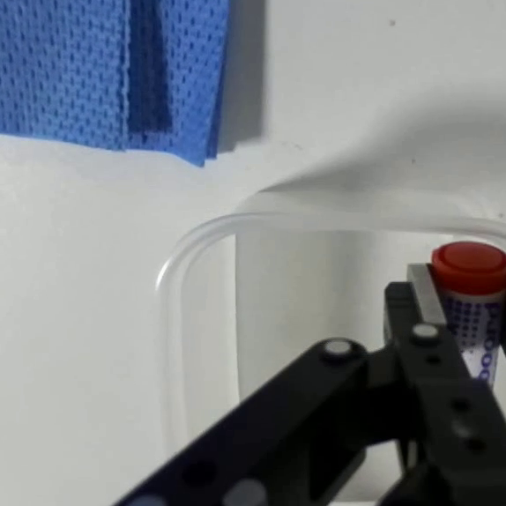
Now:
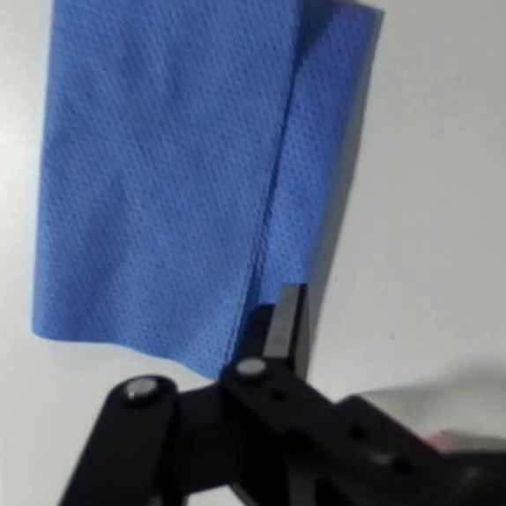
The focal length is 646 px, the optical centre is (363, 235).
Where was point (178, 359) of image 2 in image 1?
[37, 132]
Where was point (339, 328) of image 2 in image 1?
[298, 25]
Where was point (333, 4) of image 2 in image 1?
out of view
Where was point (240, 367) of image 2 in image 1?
on the gripper
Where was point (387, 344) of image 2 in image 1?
[378, 39]
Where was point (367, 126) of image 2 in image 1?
out of view
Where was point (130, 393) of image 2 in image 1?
on the gripper
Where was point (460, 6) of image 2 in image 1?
out of view
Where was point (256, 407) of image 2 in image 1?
on the gripper
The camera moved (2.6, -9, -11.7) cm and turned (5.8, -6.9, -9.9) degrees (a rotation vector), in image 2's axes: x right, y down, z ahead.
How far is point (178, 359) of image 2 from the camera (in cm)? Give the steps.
Match in image 1: (37, 132)
Lens distortion: small
Without the rotation = (37, 132) rotated by (-5.8, 6.9, 9.9) degrees = (148, 157)
Parallax in y = 157 - 359 = -202 px
Pixels from centre = 157 - 235 = -78 px
Depth = (focal length * move down - pixels from centre * move ahead) / parallax = (646 * (-9) - (-78) * (-11.7)) / (-202) = (-5814 - 912.6) / (-202) = -6726.6 / (-202) = 33.3 cm
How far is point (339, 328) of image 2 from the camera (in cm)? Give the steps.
Match in image 1: (298, 25)
Lens distortion: small
Without the rotation = (298, 25) rotated by (-5.8, 6.9, 9.9) degrees = (407, 94)
Parallax in y = 94 - 328 = -234 px
Pixels from centre = 94 - 235 = -141 px
Depth = (focal length * move down - pixels from centre * move ahead) / parallax = (646 * (-9) - (-141) * (-11.7)) / (-234) = (-5814 - 1649.7) / (-234) = -7463.7 / (-234) = 31.9 cm
